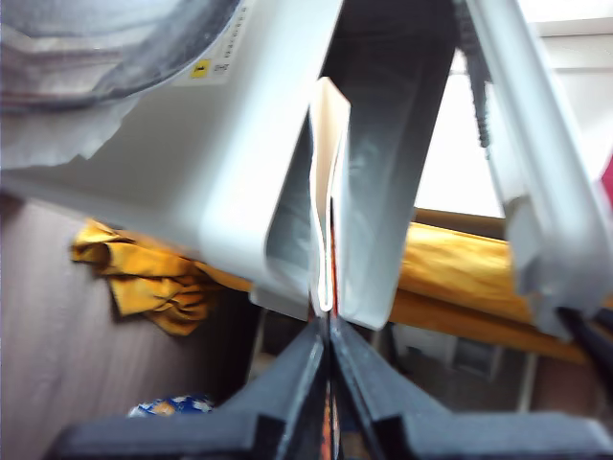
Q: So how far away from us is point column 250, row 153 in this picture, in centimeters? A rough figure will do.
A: 24
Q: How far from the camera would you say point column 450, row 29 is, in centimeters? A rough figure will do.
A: 43
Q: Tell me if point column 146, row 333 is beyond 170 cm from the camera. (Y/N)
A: N
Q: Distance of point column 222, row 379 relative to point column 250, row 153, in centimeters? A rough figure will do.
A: 124
